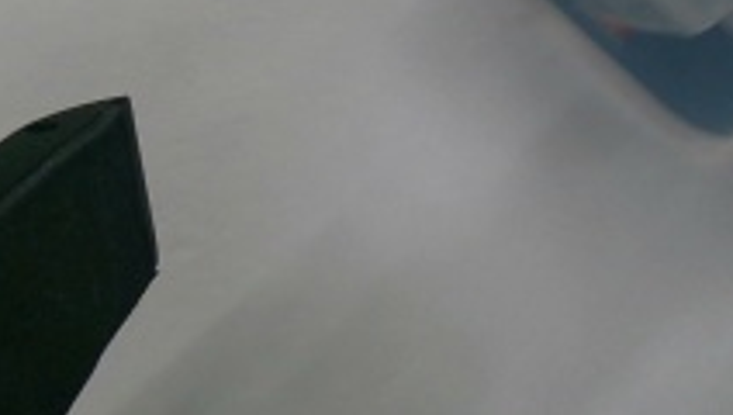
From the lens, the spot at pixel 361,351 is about 13 centimeters away.
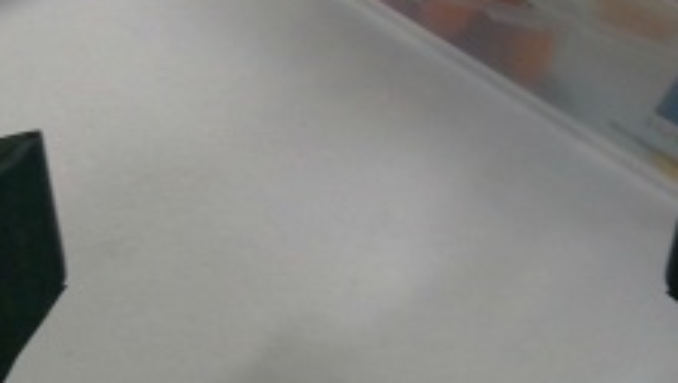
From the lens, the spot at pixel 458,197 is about 17 centimeters away.
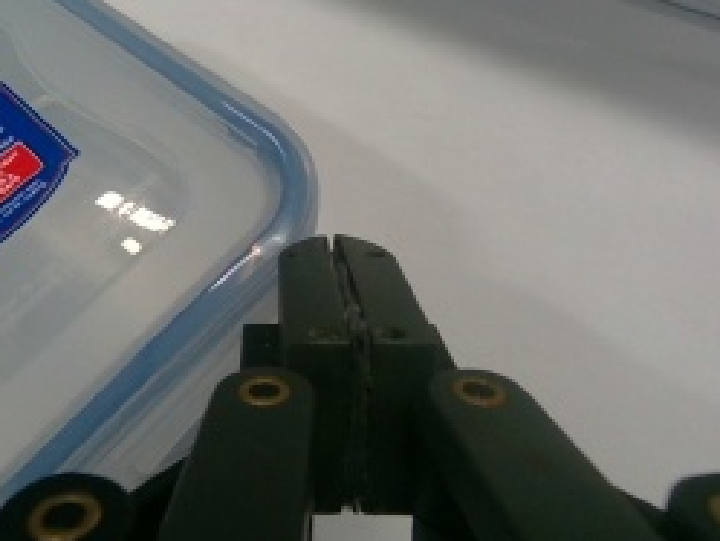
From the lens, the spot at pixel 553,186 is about 16 centimeters away.
